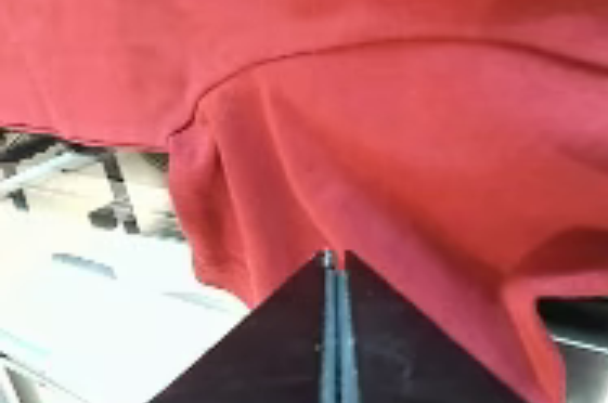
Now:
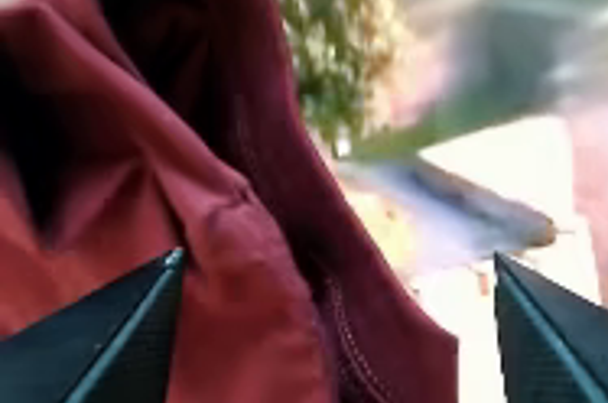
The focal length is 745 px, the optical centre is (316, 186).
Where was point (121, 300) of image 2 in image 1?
on the gripper
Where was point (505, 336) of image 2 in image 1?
on the gripper
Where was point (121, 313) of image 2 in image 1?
on the gripper
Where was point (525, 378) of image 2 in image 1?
on the gripper
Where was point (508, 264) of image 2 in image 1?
on the gripper
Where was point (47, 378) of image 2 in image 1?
on the gripper
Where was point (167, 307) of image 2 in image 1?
on the gripper
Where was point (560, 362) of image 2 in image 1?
on the gripper
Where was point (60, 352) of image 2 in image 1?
on the gripper
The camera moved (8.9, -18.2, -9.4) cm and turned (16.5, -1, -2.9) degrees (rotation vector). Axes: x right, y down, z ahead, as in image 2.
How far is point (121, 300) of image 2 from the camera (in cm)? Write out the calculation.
In image 1: it moves with the camera, so can't triangulate
Estimated depth ≈ 13.5 cm
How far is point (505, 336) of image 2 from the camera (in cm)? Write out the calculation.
In image 1: it moves with the camera, so can't triangulate
Estimated depth ≈ 15.6 cm
